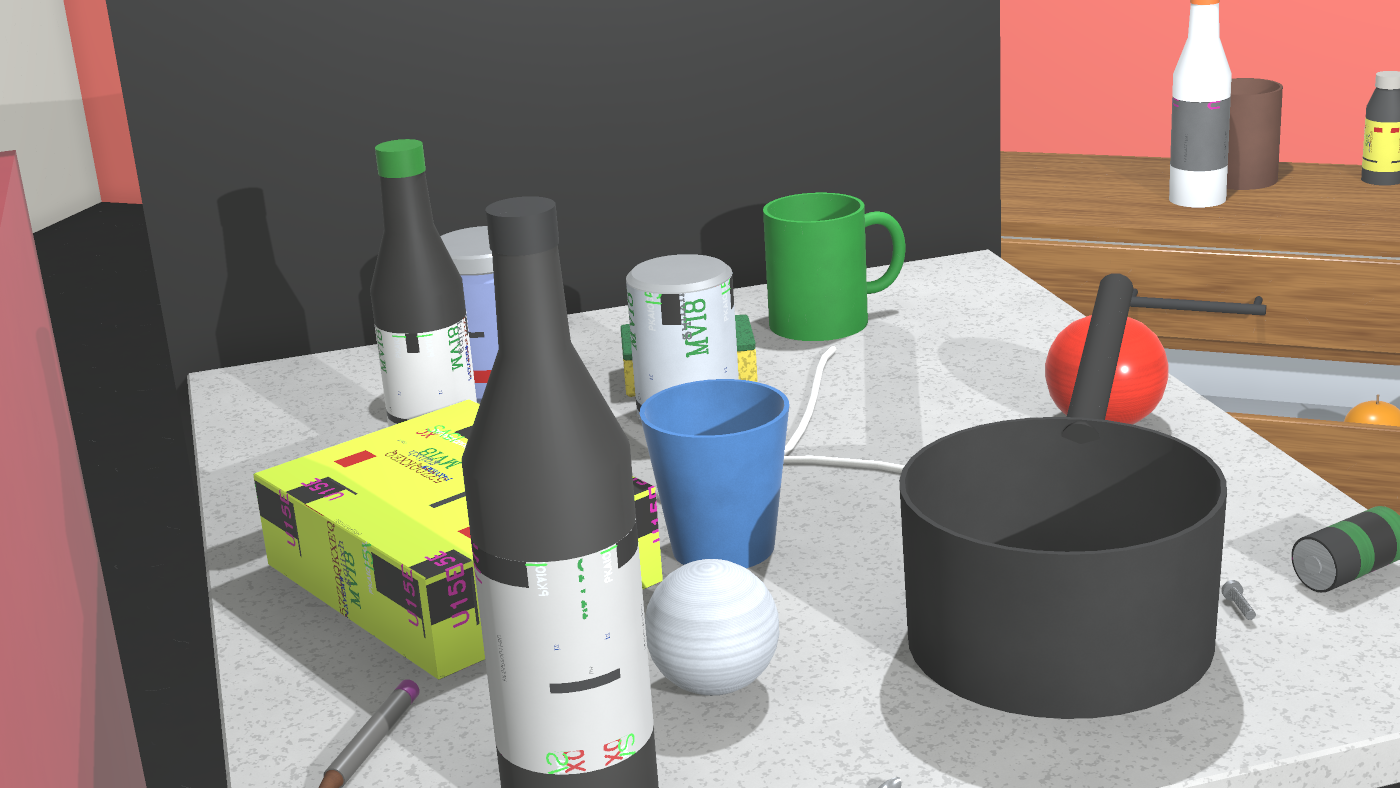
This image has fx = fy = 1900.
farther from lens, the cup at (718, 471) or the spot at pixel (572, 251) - The spot at pixel (572, 251)
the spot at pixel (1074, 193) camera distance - 2.12 m
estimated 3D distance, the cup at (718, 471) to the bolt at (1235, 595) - 0.30 m
